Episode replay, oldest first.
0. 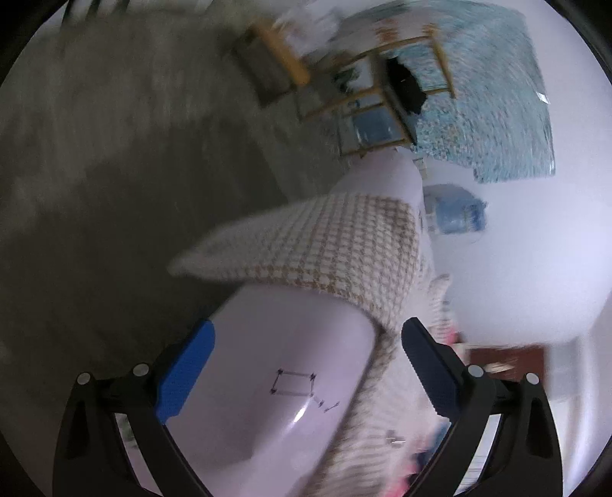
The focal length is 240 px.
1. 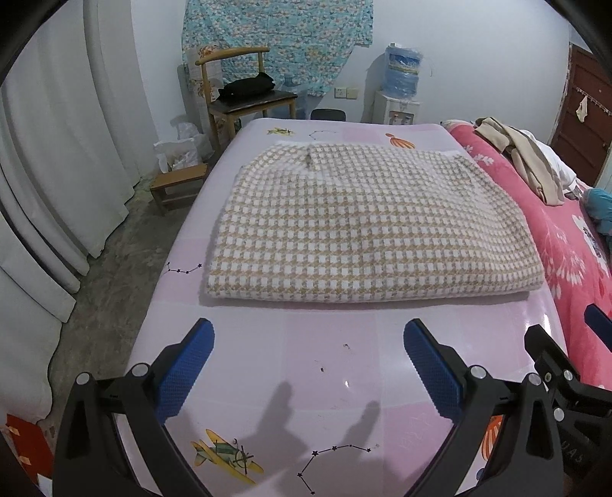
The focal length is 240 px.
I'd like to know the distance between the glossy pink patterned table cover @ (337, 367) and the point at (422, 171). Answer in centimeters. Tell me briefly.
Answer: About 33.0 cm, straight-line.
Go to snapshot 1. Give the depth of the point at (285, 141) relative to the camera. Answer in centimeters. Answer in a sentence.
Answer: That's 44.3 cm.
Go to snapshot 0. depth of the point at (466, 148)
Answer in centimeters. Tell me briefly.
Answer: Maybe 118.5 cm.
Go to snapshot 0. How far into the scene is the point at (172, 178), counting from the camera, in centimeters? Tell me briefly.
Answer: Around 51.2 cm.
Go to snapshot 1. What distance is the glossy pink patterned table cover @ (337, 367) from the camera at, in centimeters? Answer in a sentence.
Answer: It's roughly 21.3 cm from the lens.
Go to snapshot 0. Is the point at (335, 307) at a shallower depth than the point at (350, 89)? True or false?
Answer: True.
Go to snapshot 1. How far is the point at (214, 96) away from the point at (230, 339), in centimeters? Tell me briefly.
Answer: Roughly 152.8 cm.
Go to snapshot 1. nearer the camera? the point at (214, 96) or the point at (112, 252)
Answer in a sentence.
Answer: I'd say the point at (112, 252).
